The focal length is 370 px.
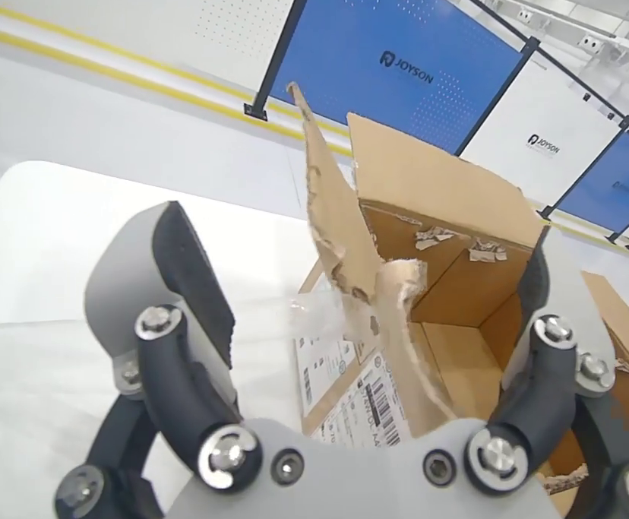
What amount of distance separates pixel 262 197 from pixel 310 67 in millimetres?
951

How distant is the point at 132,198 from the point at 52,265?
120 mm

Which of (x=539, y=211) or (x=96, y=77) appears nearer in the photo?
(x=96, y=77)

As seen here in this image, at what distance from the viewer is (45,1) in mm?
1592

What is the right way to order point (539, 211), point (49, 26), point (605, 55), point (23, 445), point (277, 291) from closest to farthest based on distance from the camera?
1. point (23, 445)
2. point (277, 291)
3. point (49, 26)
4. point (539, 211)
5. point (605, 55)

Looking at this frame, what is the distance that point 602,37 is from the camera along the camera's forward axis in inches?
265.94

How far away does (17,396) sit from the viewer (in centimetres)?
27.3

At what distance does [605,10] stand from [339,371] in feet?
36.13

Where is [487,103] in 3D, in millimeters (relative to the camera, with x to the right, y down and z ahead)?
(1213, -1094, 2321)

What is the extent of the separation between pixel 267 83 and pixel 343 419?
6.939 ft

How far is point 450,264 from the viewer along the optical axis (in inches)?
16.21

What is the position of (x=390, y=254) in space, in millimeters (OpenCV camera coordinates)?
(80, -5, 380)

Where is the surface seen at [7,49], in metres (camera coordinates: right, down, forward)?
(-1.321, -0.886, 1.539)

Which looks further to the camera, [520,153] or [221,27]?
[520,153]

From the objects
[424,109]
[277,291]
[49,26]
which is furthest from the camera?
[424,109]

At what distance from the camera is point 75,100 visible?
1524 millimetres

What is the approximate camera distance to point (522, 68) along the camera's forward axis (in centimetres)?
215.2

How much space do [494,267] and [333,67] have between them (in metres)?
1.96

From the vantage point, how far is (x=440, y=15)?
185.9 cm

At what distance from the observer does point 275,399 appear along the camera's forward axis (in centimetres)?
34.6

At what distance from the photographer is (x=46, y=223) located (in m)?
0.37

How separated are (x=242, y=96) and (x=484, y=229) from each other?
6.741 feet

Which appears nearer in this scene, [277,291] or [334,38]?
[277,291]
